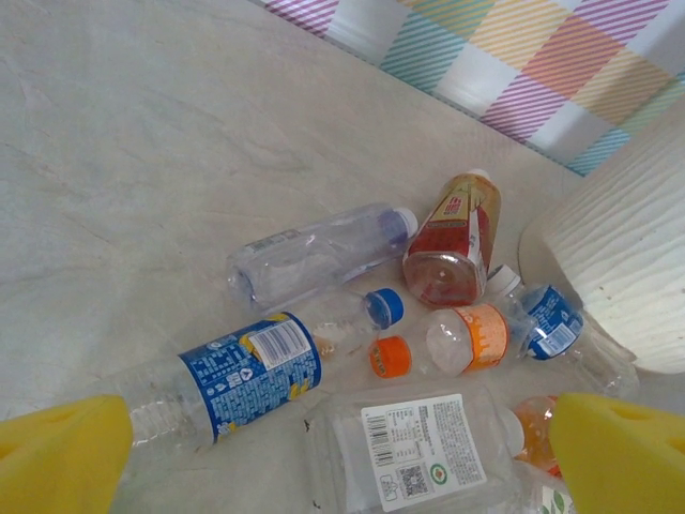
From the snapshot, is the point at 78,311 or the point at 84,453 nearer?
the point at 84,453

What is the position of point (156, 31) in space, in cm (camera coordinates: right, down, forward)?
(-19.0, -24.0, 44.1)

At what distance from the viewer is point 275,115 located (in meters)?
0.451

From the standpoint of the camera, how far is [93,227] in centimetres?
31.1

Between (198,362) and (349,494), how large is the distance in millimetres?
119

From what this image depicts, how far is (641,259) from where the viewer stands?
357mm

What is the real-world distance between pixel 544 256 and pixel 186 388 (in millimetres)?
376

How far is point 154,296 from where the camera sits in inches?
11.97

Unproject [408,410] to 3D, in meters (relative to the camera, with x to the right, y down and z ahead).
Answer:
(0.048, 0.102, 0.282)

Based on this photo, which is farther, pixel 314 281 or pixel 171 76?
pixel 171 76

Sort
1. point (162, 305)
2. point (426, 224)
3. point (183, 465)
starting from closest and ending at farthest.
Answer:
point (183, 465), point (162, 305), point (426, 224)

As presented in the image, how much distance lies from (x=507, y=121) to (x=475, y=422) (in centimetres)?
49.5

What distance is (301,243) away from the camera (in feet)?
1.047

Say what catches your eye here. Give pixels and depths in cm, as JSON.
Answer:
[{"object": "white printed label", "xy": [419, 444], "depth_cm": 27.5}]

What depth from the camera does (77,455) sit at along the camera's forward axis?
76 mm

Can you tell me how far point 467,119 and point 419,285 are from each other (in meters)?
0.337

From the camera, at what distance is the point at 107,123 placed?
0.360m

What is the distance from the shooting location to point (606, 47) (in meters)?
0.535
